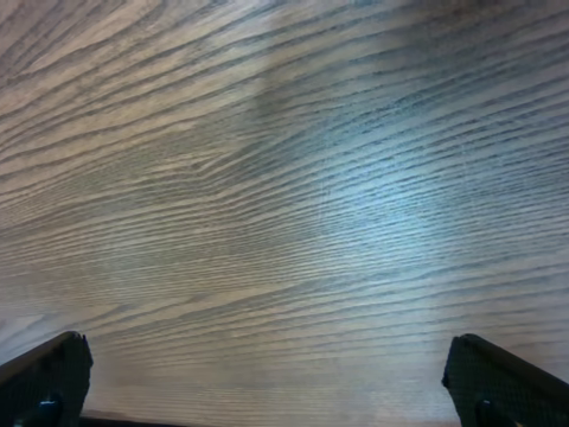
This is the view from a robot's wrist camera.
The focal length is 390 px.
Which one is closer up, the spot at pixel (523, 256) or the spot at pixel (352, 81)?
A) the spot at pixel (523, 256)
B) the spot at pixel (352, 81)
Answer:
B
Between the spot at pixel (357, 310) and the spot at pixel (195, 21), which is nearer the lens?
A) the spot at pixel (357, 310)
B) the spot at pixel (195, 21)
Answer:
B
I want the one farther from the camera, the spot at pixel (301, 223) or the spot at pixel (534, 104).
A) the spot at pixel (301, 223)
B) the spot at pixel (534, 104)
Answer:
A
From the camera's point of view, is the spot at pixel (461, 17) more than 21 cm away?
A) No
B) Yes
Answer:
A
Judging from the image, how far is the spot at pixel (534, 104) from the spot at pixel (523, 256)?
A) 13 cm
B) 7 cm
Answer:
B
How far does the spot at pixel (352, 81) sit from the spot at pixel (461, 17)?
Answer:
4 cm
